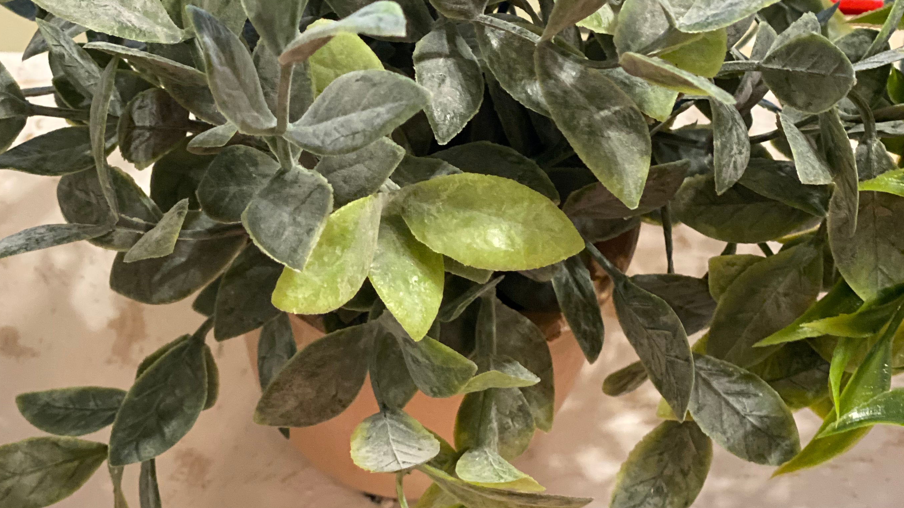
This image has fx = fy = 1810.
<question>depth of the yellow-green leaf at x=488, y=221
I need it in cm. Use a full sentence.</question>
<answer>The yellow-green leaf at x=488, y=221 is at a depth of 41.0 centimetres.</answer>
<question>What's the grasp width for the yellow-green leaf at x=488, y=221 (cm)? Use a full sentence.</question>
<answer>A gripper closing on the yellow-green leaf at x=488, y=221 needs an opening of about 2.1 centimetres.</answer>
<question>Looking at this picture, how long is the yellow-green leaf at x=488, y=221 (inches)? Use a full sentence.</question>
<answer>The longest side of the yellow-green leaf at x=488, y=221 is approximately 1.7 inches.</answer>
